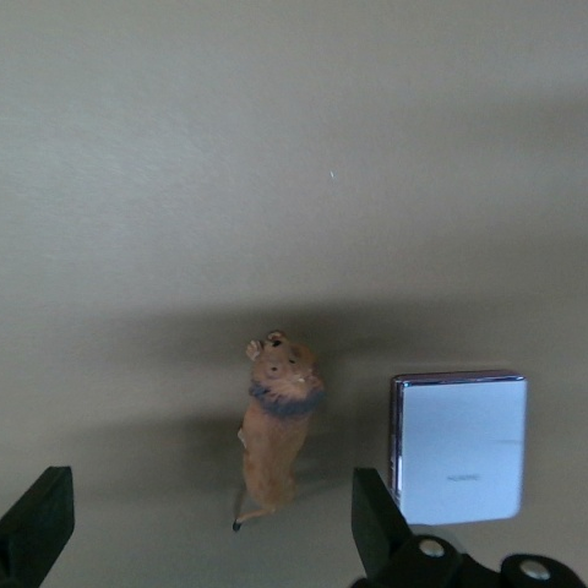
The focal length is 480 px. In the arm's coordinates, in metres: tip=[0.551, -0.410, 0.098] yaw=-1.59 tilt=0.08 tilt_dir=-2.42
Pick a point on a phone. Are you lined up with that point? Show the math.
Phone: pixel (458, 422)
Spot straight below the gripper: (215, 381)
Gap right in the image ≈ 0.140 m
Gap up in the image ≈ -0.027 m
Image right, in the arm's axes = (cos(yaw), sin(yaw)) = (cos(-1.59), sin(-1.59)) = (-0.019, -1.000)
Image up, in the arm's axes = (-sin(yaw), cos(yaw)) = (1.000, -0.019)
Move = gap right × image right + gap up × image up = 0.140 × (-0.019, -1.000) + (-0.027) × (1.000, -0.019) = (-0.030, -0.139) m
Target = tip + move = (0.551, -0.410) + (-0.030, -0.139) = (0.521, -0.549) m
Length of the move = √((-0.030)² + (-0.139)²) = 0.142 m
Lined up (within 0.02 m)? 0.142 ≥ 0.02, so no
